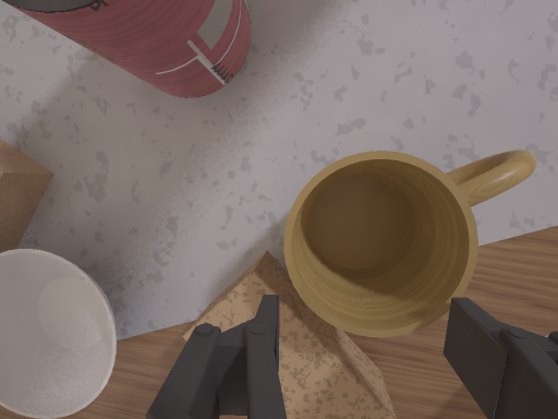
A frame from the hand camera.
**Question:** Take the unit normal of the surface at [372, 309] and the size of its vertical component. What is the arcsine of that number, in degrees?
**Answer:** 3°

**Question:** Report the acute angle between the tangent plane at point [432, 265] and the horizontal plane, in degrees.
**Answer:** 86°

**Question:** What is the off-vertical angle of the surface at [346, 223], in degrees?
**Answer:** 90°

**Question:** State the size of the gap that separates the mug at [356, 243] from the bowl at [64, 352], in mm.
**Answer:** 107 mm

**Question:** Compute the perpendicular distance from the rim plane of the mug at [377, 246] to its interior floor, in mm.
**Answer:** 68 mm

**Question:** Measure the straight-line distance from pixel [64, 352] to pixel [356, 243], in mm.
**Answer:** 200 mm

